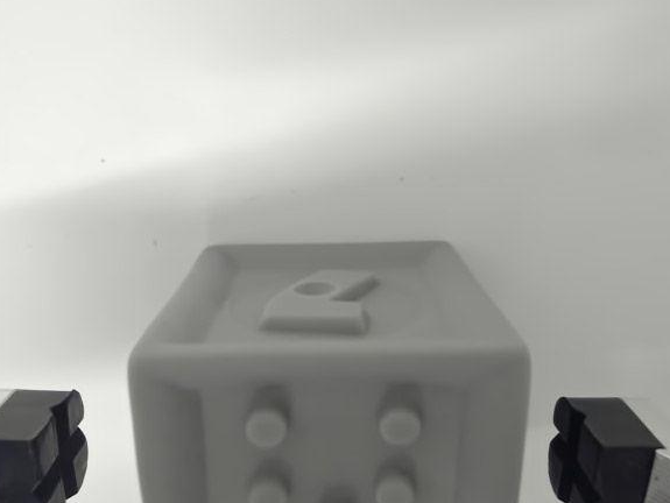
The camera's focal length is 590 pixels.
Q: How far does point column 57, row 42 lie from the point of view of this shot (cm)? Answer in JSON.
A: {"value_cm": 11.7}
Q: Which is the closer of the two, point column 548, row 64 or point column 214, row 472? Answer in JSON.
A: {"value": "point column 214, row 472"}
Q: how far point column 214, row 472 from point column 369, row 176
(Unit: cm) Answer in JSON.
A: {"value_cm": 6.7}
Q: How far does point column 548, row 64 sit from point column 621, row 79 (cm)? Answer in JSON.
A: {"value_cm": 1.5}
